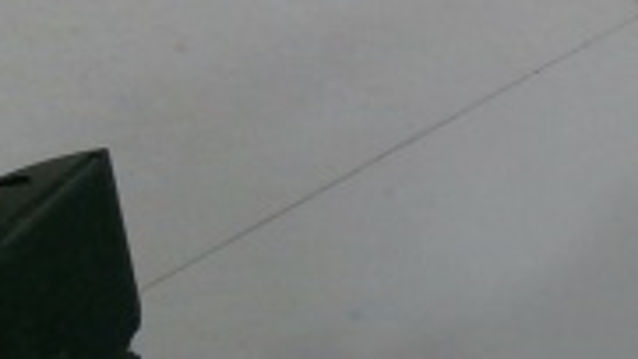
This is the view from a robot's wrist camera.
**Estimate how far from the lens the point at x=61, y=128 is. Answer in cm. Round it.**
roughly 15 centimetres

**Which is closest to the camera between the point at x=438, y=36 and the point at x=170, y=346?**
the point at x=170, y=346

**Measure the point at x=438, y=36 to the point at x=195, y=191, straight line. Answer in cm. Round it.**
roughly 6 centimetres

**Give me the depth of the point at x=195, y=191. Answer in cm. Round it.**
roughly 15 centimetres

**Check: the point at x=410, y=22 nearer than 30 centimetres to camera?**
yes

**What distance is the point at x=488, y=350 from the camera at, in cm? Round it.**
roughly 13 centimetres

